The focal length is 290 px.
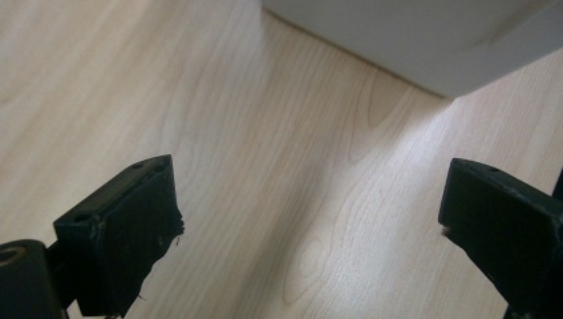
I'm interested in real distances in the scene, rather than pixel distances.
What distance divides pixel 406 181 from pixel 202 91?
151 mm

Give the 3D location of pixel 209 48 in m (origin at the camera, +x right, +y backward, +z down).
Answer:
(-0.050, -0.202, -0.078)

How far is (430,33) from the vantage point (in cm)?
14.3

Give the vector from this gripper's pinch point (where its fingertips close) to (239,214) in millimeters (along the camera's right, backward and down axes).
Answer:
(-37, -73, 29)

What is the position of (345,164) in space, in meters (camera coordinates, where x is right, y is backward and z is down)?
(0.043, -0.190, 0.003)

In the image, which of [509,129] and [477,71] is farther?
[509,129]

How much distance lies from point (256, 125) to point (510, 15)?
0.14m

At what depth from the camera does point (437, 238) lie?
0.18 meters

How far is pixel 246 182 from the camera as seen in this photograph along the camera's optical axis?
0.619 feet

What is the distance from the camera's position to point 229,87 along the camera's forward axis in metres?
0.20

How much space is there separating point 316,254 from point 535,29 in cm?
15.3

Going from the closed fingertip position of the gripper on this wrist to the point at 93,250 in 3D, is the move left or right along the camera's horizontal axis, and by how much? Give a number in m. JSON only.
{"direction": "left", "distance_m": 0.049}

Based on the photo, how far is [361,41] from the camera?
7.08 inches

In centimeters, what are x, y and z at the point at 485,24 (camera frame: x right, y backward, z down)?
(8.8, -12.2, -5.8)

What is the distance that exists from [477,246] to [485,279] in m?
0.14

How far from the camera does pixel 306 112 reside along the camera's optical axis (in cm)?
19.5

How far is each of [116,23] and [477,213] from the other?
24.2 cm

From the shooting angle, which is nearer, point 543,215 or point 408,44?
point 543,215

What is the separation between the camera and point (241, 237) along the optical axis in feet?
0.60

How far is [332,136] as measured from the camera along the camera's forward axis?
0.633ft

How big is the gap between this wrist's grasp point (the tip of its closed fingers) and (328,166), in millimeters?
80

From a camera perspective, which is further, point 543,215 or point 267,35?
point 267,35

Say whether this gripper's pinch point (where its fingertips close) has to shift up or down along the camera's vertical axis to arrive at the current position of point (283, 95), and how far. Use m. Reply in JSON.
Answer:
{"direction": "up", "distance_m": 0.050}

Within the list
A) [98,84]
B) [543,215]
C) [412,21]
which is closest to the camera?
[543,215]

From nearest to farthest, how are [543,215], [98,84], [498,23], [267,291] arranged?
[543,215], [498,23], [267,291], [98,84]

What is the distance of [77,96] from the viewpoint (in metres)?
0.20

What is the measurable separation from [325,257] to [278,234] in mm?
33
